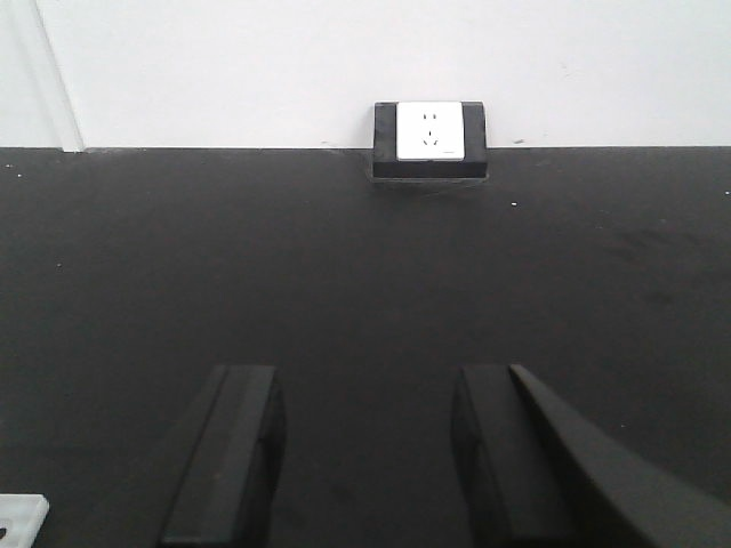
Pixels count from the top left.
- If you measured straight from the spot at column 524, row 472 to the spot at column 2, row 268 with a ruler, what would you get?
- 64.8 centimeters
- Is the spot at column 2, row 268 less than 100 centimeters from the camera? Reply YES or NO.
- YES
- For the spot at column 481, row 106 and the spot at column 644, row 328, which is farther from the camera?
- the spot at column 481, row 106
